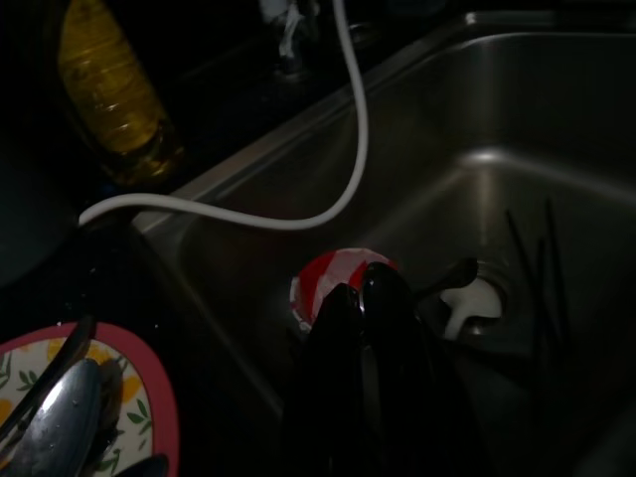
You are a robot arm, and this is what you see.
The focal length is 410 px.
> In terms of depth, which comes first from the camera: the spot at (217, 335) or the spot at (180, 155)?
the spot at (217, 335)
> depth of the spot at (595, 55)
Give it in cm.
45.4 cm
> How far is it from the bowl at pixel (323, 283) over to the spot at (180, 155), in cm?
21.9 cm
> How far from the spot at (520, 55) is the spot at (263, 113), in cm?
33.3 cm
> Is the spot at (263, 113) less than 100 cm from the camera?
yes
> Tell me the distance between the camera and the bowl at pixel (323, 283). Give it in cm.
48.9 cm
